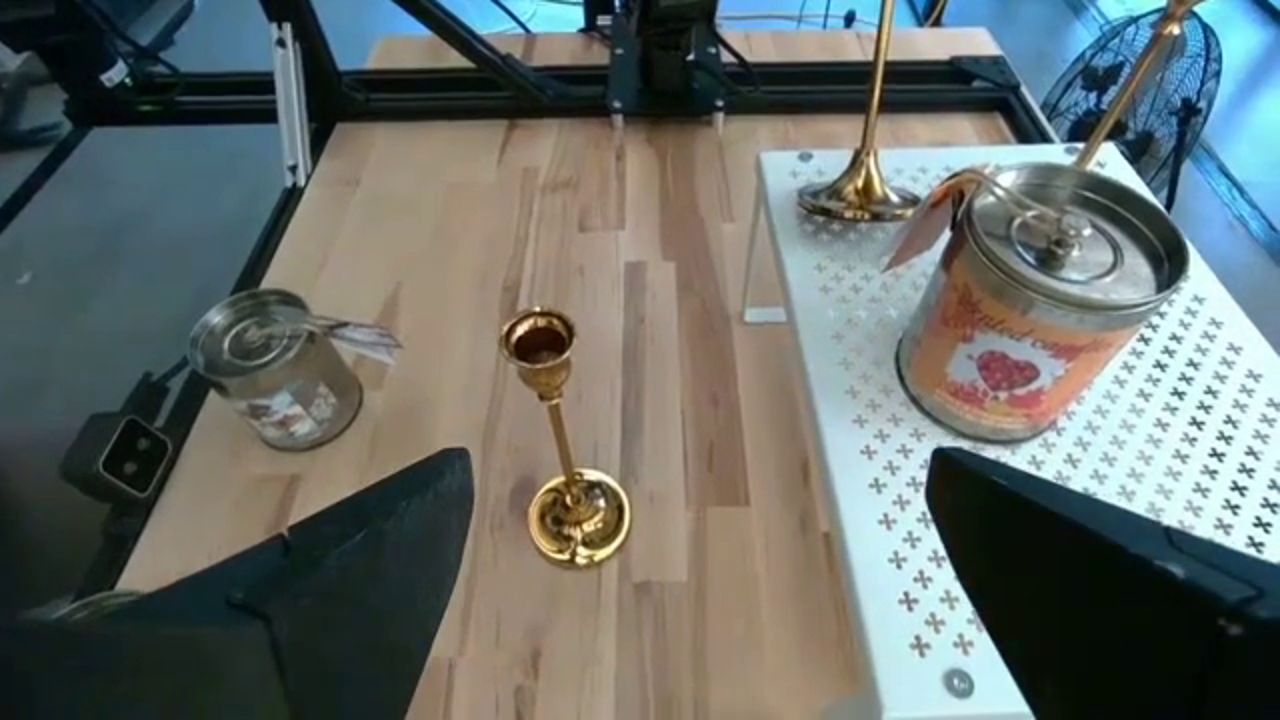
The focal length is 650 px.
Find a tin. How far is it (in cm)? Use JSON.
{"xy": [1051, 281], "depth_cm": 22.3}
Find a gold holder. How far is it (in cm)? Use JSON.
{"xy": [581, 509], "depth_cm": 40.8}
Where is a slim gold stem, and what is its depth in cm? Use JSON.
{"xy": [1131, 89], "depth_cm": 29.1}
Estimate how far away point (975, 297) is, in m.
0.240
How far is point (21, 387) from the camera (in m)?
1.513
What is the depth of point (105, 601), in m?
0.315
